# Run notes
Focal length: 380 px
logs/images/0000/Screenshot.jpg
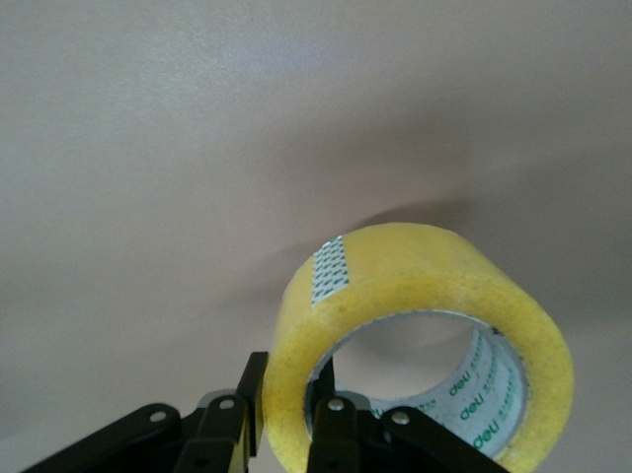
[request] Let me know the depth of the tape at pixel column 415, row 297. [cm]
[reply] 12.1
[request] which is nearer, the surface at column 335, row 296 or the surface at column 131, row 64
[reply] surface at column 335, row 296
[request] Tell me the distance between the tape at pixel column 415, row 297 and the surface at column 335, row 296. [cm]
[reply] 2.5
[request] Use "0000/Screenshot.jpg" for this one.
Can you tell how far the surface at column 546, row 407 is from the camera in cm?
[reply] 13.2
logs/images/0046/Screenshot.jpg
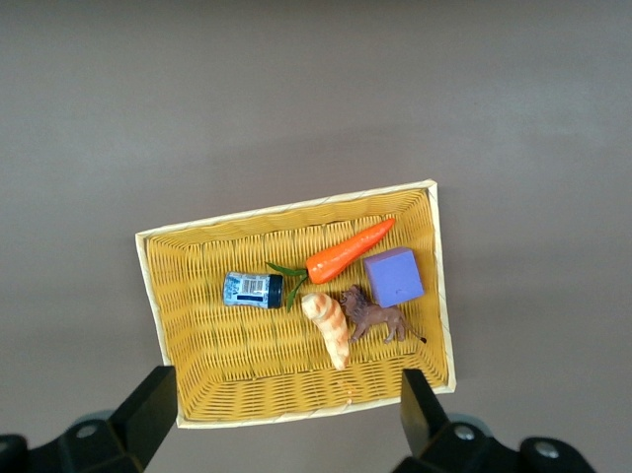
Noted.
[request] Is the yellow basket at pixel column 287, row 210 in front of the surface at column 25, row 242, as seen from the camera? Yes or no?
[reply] yes
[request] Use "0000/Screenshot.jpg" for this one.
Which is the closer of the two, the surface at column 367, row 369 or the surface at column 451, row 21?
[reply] surface at column 451, row 21
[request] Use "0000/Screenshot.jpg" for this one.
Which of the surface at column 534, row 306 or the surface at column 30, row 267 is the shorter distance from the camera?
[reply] surface at column 534, row 306
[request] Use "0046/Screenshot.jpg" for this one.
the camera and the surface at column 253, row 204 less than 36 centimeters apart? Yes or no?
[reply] no
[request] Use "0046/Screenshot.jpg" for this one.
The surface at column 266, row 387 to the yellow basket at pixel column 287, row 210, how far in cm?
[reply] 27.1
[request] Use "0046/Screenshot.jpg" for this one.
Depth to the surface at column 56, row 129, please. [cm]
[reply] 52.7
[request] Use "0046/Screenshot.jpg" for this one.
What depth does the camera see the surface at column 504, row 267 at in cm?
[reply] 56.3
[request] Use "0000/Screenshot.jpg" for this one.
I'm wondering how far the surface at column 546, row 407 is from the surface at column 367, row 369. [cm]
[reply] 12.5
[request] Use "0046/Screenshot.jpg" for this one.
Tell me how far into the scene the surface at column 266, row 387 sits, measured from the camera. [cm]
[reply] 55.6
